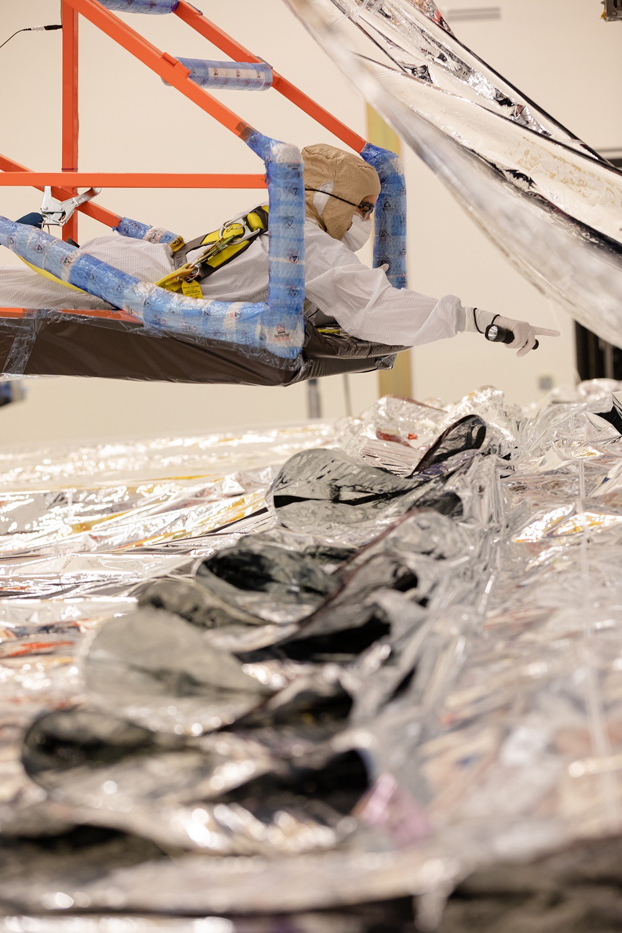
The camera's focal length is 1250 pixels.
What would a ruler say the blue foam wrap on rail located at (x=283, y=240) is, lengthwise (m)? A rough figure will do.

0.5 m.

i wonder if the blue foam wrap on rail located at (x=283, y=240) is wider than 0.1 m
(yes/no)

No.

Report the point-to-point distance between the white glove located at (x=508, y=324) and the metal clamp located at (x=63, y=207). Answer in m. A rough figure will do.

1.2 m.

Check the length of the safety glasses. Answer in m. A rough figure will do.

0.2 m.

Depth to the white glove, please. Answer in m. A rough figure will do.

3.0 m.

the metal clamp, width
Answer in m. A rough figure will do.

0.1 m.

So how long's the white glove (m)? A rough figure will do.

0.2 m.

